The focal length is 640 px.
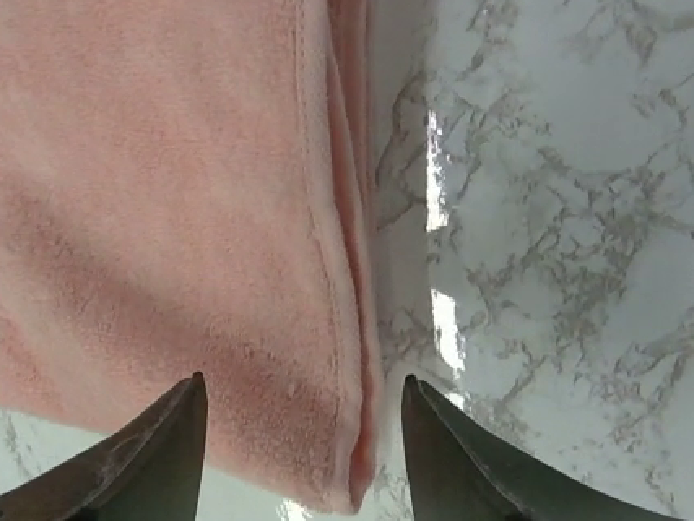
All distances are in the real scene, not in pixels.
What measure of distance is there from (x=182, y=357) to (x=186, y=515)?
90 mm

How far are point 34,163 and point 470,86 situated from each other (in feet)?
0.487

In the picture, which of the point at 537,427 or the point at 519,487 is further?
the point at 537,427

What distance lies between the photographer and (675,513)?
16.7cm

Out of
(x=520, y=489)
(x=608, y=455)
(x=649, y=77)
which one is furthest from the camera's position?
(x=608, y=455)

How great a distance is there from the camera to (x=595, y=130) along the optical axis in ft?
0.508

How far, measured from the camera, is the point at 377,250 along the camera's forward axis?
18.8 cm

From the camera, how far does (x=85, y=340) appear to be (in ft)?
0.720

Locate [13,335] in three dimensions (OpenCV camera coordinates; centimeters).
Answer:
(-13.1, 2.9, 24.0)

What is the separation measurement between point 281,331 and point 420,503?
0.076 metres

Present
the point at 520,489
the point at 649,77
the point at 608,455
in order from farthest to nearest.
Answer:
the point at 608,455
the point at 649,77
the point at 520,489

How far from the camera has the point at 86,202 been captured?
0.209m

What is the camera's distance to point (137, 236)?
20.3 centimetres

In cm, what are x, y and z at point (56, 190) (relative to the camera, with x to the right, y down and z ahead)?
(-10.0, -2.4, 21.5)

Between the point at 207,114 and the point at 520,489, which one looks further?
the point at 207,114

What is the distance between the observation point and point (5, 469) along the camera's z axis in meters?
0.322

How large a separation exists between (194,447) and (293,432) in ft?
0.212

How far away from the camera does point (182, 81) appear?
0.578 ft

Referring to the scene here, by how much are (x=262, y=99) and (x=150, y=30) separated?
42 millimetres

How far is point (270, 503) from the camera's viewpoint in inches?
9.28

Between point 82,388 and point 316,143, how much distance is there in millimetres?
135

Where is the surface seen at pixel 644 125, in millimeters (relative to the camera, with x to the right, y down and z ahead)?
(67, -30, 150)

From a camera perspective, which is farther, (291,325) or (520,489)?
(291,325)
